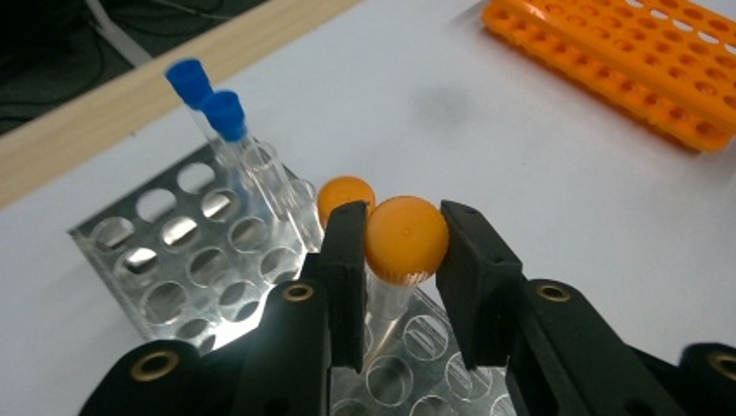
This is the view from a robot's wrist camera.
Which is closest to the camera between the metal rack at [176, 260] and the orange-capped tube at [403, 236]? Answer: The orange-capped tube sits closer.
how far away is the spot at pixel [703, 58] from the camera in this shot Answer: I'd estimate 30.5 centimeters.
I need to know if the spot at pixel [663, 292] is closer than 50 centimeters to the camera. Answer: Yes
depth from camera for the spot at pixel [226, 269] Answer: 17.5 centimeters or so.
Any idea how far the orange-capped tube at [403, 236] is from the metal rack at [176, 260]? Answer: I get 13.2 centimeters.
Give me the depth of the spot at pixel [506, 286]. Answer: It's roughly 7.6 centimeters from the lens.
